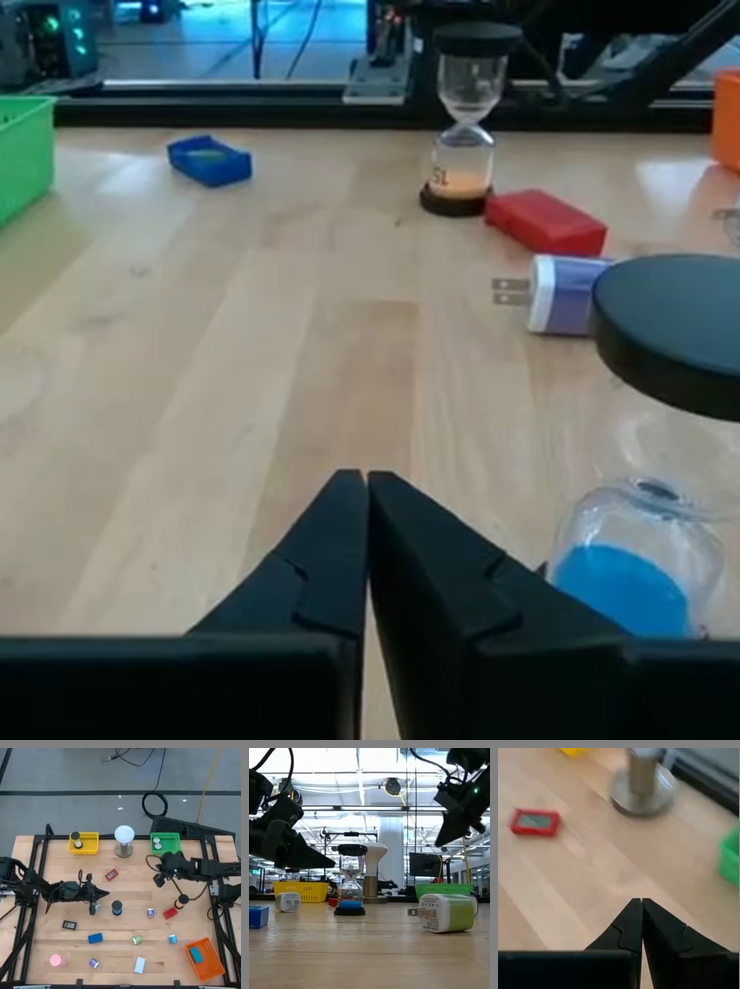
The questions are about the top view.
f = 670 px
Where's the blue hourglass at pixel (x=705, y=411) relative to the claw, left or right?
Right for the blue hourglass at pixel (x=705, y=411).
